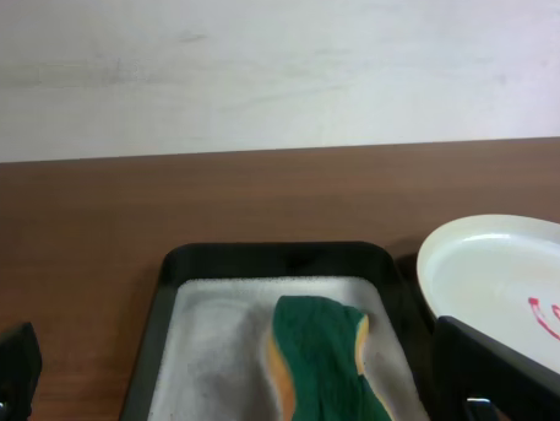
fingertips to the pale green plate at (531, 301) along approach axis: 177 mm
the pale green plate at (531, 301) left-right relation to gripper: right
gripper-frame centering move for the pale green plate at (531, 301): right: 235 mm, down: 138 mm
